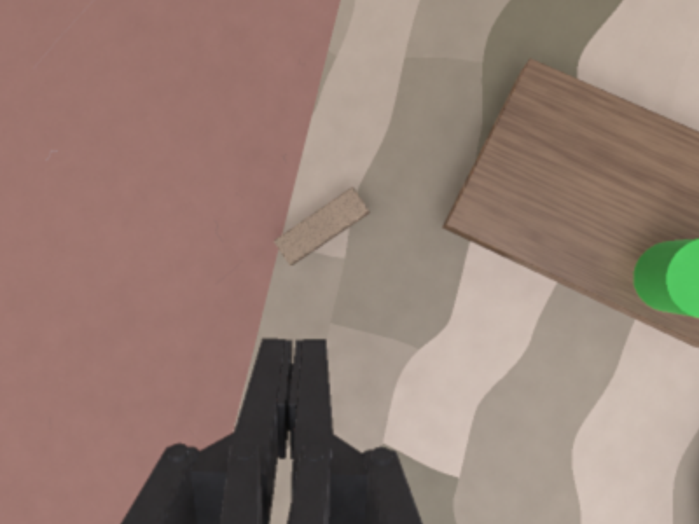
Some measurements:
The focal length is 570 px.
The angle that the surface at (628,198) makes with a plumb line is 90°.
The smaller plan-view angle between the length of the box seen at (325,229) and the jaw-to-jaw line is 34°.
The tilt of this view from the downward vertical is 4°.
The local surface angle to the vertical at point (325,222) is 90°.
